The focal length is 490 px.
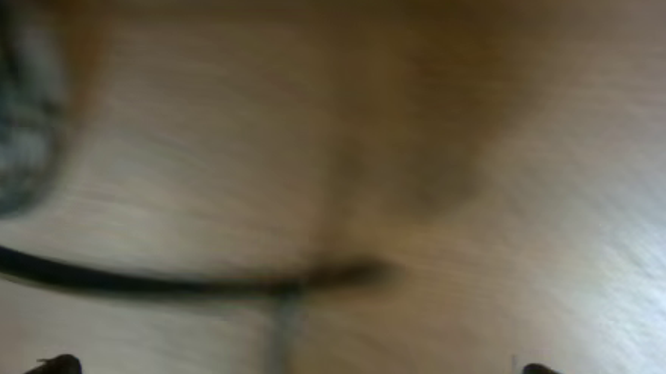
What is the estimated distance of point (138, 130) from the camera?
134 millimetres

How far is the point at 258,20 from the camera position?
111mm

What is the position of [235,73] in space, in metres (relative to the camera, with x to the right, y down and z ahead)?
(-0.024, -0.027, 0.118)

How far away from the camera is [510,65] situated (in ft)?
0.336

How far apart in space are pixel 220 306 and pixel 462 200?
88mm

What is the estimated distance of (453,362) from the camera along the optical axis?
0.146m

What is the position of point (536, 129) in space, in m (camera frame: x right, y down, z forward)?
(0.043, -0.012, 0.107)

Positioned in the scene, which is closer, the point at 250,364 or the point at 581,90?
the point at 581,90

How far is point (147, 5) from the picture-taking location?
0.377ft

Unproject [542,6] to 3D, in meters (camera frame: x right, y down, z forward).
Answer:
(0.039, -0.034, 0.096)

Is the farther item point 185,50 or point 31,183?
point 31,183

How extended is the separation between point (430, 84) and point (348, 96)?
0.060 feet

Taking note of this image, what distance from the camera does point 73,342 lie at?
19.5cm

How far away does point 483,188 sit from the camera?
117 mm

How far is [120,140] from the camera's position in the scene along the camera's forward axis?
0.137 meters

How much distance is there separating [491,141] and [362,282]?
0.177ft

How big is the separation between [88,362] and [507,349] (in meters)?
0.167

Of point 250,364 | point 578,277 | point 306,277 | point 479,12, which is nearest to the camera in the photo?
point 479,12

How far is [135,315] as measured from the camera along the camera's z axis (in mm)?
175

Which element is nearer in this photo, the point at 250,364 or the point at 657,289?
the point at 657,289

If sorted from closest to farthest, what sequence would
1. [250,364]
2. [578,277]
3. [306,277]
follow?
[578,277]
[306,277]
[250,364]

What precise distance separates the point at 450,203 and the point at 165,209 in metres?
0.083

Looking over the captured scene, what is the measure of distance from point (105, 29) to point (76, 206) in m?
0.063
